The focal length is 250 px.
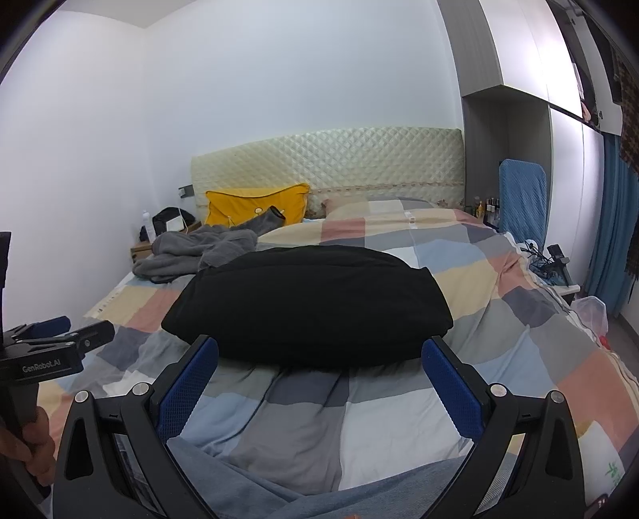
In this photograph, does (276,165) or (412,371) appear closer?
(412,371)

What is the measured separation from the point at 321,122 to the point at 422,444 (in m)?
1.477

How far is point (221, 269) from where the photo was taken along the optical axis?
510mm

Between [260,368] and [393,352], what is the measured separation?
23.4 cm

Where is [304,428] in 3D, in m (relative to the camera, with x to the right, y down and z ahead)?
(-0.020, 0.233, 0.297)

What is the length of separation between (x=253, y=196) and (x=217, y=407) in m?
1.148

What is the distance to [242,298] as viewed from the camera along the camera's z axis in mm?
413

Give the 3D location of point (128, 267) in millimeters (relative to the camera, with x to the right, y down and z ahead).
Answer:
(-1267, 12, 1282)

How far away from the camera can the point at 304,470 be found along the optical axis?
0.769 ft

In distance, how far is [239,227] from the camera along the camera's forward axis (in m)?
1.157

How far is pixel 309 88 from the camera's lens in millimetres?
1168

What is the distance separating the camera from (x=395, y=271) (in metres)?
0.451

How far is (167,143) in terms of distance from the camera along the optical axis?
4.514ft

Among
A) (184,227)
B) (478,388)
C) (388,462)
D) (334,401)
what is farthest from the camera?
(184,227)

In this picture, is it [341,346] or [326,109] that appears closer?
[341,346]

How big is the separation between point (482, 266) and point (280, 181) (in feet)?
3.678

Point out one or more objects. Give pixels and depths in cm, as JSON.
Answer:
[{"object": "blue chair", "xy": [519, 200], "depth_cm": 84.5}]

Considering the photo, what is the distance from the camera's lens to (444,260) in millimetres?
709
